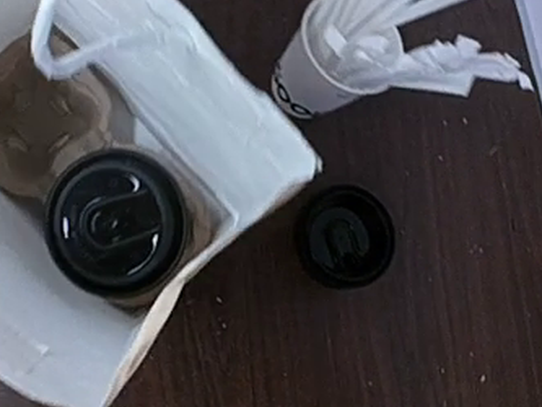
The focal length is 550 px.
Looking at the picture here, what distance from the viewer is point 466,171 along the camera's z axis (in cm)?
56.4

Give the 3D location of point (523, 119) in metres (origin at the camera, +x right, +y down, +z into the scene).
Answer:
(0.302, -0.099, 0.609)

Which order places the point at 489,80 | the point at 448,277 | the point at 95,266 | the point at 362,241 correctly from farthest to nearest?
the point at 489,80 > the point at 448,277 > the point at 362,241 > the point at 95,266

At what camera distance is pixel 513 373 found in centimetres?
54.4

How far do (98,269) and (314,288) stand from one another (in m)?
0.231

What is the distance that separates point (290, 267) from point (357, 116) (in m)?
0.163

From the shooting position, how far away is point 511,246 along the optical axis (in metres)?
0.570

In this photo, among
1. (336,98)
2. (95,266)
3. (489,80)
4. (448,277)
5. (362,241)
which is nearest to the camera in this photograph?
(95,266)

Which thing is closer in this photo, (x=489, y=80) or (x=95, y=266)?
(x=95, y=266)

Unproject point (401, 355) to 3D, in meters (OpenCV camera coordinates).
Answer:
(0.122, 0.146, 0.503)

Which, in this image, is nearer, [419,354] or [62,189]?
[62,189]

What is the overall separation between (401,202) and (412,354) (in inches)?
5.84

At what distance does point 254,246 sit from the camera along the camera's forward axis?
0.473 m

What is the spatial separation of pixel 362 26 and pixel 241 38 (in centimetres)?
12.8

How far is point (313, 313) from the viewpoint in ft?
1.578

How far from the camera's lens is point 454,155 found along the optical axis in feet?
1.845

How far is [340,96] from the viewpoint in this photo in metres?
0.425

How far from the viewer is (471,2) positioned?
2.013 ft

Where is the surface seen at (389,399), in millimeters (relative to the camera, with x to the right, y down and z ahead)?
(109, 186, 491)

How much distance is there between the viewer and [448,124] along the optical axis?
1.859 ft

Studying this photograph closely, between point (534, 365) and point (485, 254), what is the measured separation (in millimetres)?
146

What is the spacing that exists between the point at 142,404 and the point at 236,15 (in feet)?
1.171

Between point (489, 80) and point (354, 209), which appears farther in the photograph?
point (489, 80)
